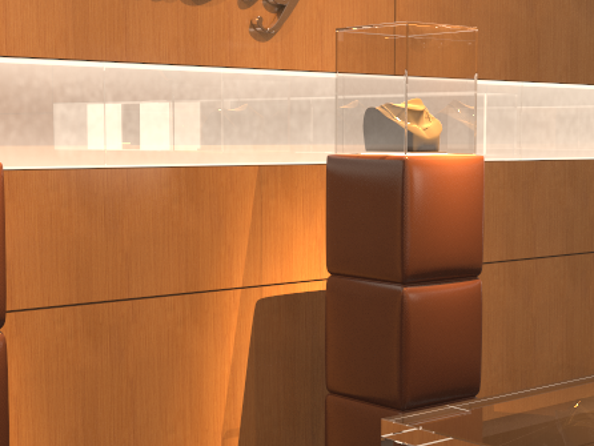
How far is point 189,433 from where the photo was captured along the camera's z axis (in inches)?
191

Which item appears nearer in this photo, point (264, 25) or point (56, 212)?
point (56, 212)

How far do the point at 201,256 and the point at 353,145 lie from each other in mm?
771

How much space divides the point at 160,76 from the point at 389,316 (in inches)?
51.1

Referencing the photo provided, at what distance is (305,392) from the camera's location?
5239mm

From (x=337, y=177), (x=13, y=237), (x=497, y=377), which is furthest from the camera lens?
(x=497, y=377)

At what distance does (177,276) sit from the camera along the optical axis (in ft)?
15.6

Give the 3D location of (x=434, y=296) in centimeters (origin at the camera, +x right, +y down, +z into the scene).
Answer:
(53, 28, 456)

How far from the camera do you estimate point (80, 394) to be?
449 cm

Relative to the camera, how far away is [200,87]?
478 cm

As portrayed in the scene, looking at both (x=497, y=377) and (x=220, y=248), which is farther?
(x=497, y=377)

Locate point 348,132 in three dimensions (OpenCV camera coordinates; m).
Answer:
(0.20, -0.36, 4.70)

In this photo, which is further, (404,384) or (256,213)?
(256,213)

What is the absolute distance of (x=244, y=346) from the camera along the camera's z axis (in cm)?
500

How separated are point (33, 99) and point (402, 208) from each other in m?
1.42

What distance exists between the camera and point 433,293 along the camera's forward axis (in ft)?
14.9

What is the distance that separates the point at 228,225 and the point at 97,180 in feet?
2.14

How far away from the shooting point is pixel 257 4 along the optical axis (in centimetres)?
494

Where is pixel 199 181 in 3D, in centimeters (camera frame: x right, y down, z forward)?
(-40, -17, 480)

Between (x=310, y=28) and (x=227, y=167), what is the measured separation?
2.45ft

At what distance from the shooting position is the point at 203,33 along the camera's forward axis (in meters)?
4.77

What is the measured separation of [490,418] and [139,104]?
3.33m

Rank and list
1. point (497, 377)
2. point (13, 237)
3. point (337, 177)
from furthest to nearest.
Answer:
1. point (497, 377)
2. point (337, 177)
3. point (13, 237)
